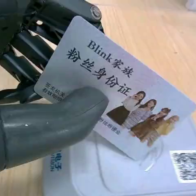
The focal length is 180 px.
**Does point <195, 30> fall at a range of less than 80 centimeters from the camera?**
yes

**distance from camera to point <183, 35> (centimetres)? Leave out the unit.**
29.3

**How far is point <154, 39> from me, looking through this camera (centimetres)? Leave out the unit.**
26.8

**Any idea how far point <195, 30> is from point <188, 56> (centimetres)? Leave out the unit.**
8.9

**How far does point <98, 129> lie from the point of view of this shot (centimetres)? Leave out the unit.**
12.1

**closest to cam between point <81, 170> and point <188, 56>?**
point <81, 170>

